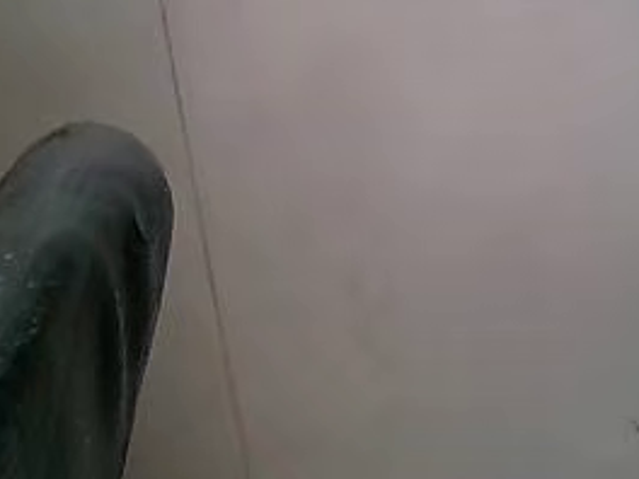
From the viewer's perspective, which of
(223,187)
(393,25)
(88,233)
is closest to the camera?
(88,233)

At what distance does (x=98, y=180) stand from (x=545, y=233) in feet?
1.929

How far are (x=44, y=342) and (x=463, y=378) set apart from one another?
64.6cm

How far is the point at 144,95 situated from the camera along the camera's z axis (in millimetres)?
710

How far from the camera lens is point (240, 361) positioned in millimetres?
754

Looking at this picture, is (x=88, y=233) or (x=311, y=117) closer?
(x=88, y=233)

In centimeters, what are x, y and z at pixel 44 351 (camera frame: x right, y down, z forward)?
(-1.8, 0.7, 6.9)

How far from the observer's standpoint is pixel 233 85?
27.02 inches

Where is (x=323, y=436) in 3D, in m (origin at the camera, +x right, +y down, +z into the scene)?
(0.004, 0.145, 0.757)

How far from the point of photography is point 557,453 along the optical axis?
2.285ft

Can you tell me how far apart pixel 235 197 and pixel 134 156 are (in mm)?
615

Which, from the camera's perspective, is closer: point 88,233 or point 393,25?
point 88,233

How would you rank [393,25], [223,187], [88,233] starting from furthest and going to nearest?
1. [223,187]
2. [393,25]
3. [88,233]

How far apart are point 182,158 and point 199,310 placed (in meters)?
0.116

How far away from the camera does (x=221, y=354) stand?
0.757 metres

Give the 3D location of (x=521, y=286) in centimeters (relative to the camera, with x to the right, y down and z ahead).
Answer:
(13.7, 3.2, 66.3)

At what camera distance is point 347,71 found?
66.0cm

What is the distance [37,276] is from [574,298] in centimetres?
61.4

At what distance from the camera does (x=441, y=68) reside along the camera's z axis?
0.642 meters

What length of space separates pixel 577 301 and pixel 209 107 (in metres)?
0.286

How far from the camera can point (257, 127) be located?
0.692m

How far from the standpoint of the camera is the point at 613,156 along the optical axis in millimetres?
627
